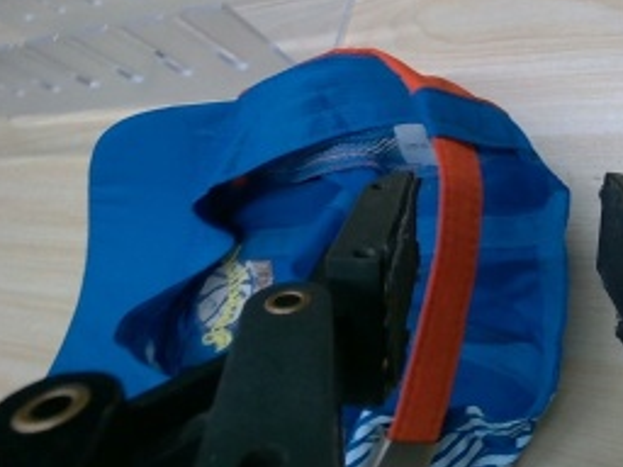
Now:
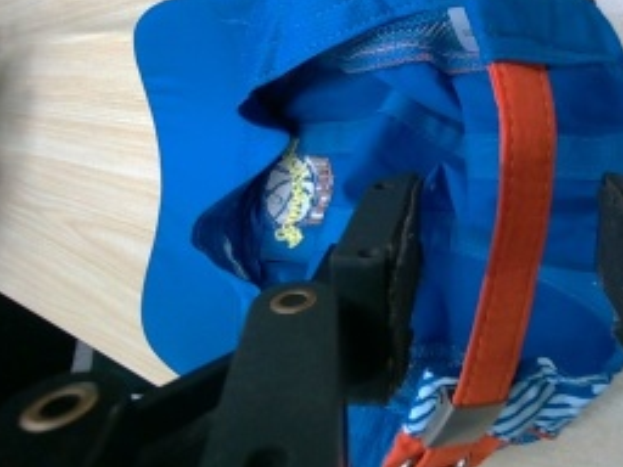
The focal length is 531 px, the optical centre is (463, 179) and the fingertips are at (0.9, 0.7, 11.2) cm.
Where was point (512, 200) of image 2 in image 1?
[448, 240]
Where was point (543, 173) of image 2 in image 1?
[474, 223]
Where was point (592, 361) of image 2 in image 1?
[513, 411]
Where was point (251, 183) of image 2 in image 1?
[187, 285]
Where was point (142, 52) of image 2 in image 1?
[100, 160]
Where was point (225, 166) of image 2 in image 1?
[162, 266]
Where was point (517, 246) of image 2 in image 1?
[452, 280]
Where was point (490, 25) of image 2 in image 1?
[434, 114]
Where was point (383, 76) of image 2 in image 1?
[334, 178]
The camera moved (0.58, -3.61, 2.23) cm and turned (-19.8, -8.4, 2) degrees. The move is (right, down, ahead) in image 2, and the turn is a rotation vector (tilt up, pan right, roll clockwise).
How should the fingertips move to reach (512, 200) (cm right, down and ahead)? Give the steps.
In image 1: (448, 240)
Lens distortion: small
Corrected for the turn = (448, 240) rotated by (19.8, 8.4, -2) degrees = (526, 53)
Parallax in y = 53 - 200 = -147 px
Pixels from centre = 53 - 179 = -126 px
Depth = (focal length * move down - pixels from centre * move ahead) / parallax = (531 * (-3.61) - (-126) * 2.23) / (-147) = (-1916.91 - (-280.98)) / (-147) = -1635.93 / (-147) = 11.1 cm
Right of the camera = (x - centre x) * depth / focal length = (512 - 463) * 11.1 / 531 = 1.0 cm
Down from the camera = (y - centre y) * depth / focal length = (200 - 179) * 11.1 / 531 = 0.4 cm
From the fingertips = (right, down, depth) - fingertips = (1.0, 0.4, 11.1) - (0.9, 0.7, 11.2) = (0.1, -0.3, -0.1) cm
Between the fingers? yes
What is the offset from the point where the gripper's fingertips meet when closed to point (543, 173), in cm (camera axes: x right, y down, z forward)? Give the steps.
In image 1: (474, 223)
Lens distortion: small
Corrected for the turn = (474, 223) rotated by (19.8, 8.4, -2) degrees = (553, 33)
Parallax in y = 33 - 173 = -140 px
Pixels from centre = 33 - 179 = -146 px
Depth = (focal length * move down - pixels from centre * move ahead) / parallax = (531 * (-3.61) - (-146) * 2.23) / (-140) = (-1916.91 - (-325.58)) / (-140) = -1591.33 / (-140) = 11.4 cm
Right of the camera = (x - centre x) * depth / focal length = (543 - 463) * 11.4 / 531 = 1.7 cm
Down from the camera = (y - centre y) * depth / focal length = (173 - 179) * 11.4 / 531 = -0.1 cm
From the fingertips = (right, down, depth) - fingertips = (1.7, -0.1, 11.4) - (0.9, 0.7, 11.2) = (0.8, -0.8, 0.2) cm
Between the fingers? yes
